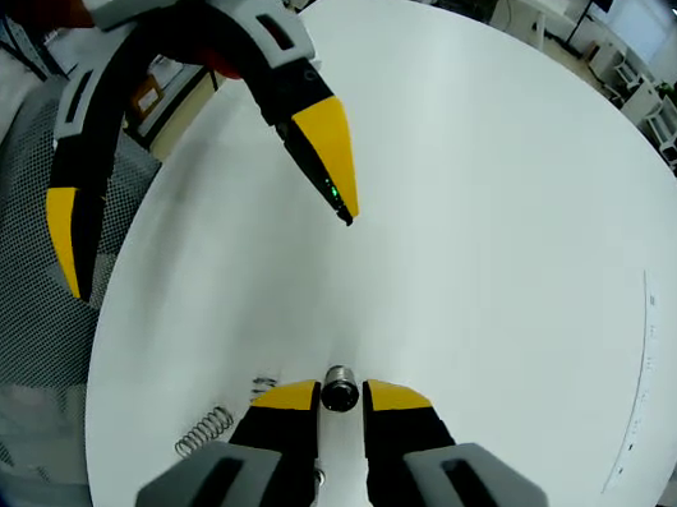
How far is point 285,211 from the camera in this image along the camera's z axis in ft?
0.616

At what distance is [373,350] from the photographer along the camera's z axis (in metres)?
0.158

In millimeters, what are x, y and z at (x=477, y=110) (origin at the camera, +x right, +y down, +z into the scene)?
(146, -152, 228)

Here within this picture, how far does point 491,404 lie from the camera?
0.144 metres

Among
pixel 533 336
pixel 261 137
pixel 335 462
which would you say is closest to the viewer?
pixel 335 462

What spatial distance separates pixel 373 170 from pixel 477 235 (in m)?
0.093

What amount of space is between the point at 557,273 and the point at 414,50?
1.008 feet

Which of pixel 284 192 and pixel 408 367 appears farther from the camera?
pixel 284 192

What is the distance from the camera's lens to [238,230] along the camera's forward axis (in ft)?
0.600

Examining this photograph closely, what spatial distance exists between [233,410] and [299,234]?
0.129 meters

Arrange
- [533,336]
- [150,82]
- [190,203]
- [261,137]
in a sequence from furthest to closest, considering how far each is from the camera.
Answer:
[150,82] → [261,137] → [190,203] → [533,336]

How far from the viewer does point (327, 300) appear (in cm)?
16.8

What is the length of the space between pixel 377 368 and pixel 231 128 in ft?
0.758

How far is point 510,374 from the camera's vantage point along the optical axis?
15.0 cm

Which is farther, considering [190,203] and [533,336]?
[190,203]

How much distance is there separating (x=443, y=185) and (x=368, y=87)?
0.131 m

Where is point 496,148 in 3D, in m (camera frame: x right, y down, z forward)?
(0.150, -0.101, 0.212)

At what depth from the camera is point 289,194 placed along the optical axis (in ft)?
0.630

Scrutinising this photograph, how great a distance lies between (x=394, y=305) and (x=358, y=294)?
2.4 centimetres

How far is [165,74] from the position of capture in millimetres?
1044

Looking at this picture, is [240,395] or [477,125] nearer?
[240,395]

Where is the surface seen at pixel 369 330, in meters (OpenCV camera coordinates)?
(0.019, 0.048, 0.163)

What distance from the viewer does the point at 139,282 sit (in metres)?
0.170
